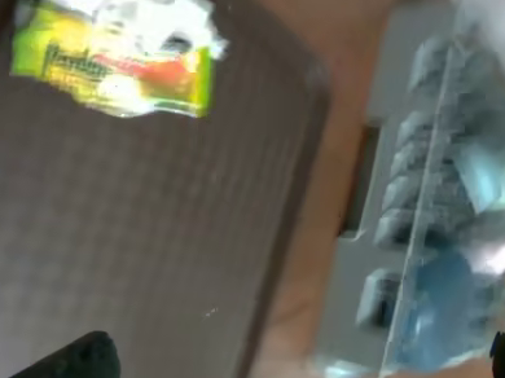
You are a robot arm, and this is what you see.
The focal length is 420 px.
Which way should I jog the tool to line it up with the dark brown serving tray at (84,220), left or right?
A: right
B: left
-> B
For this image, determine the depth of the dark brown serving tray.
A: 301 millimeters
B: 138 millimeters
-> A
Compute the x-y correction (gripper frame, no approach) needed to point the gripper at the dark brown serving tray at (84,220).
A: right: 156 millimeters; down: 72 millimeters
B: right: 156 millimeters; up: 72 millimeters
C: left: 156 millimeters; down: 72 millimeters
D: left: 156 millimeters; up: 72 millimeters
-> C
